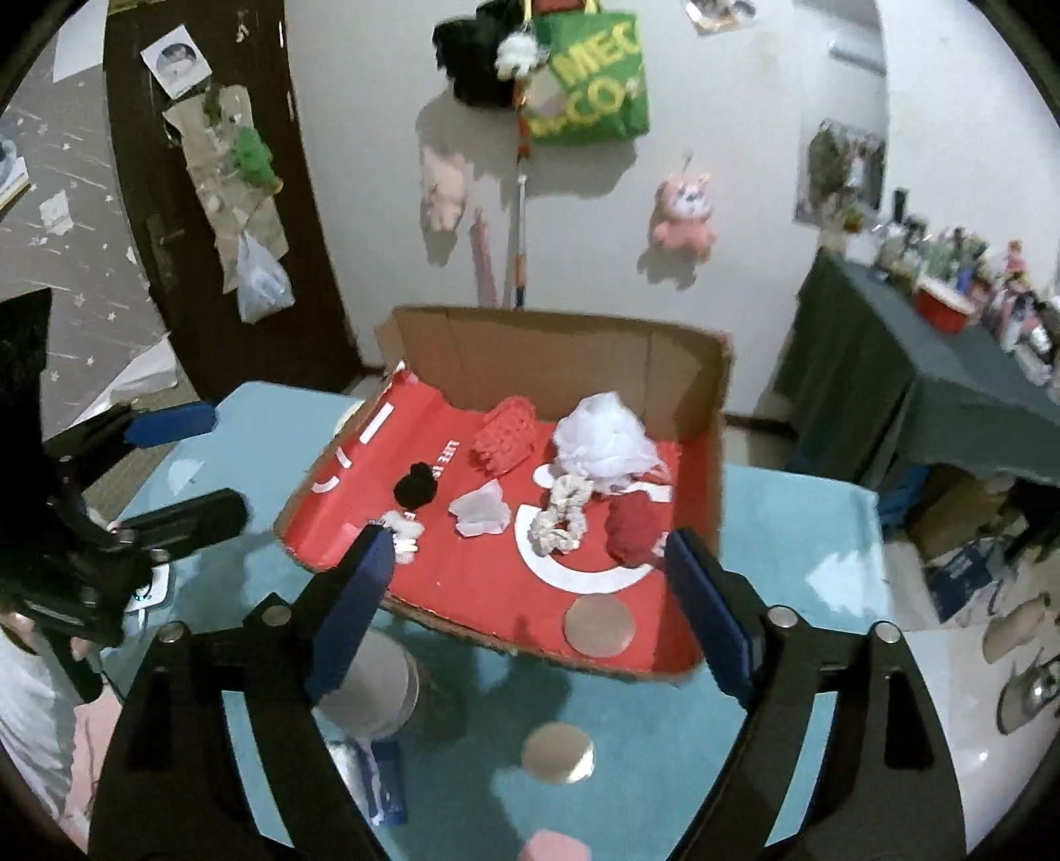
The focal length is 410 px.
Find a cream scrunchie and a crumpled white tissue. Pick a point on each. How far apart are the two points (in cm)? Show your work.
Cream scrunchie: pixel (564, 517), depth ≈ 34.6 cm
Crumpled white tissue: pixel (481, 508), depth ≈ 35.5 cm
Gap across the image ≈ 7.3 cm
Depth gap = 35.5 − 34.6 = 0.9 cm
Straight-line distance = √(gap across the image² + depth gap²) = √(7.3² + 0.9²) = 7.4 cm
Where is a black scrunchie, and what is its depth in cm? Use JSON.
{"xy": [416, 489], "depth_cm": 37.2}
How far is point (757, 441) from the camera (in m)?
1.347
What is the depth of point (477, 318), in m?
0.403
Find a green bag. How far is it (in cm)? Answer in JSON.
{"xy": [586, 79], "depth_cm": 68.8}
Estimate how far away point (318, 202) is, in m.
1.356
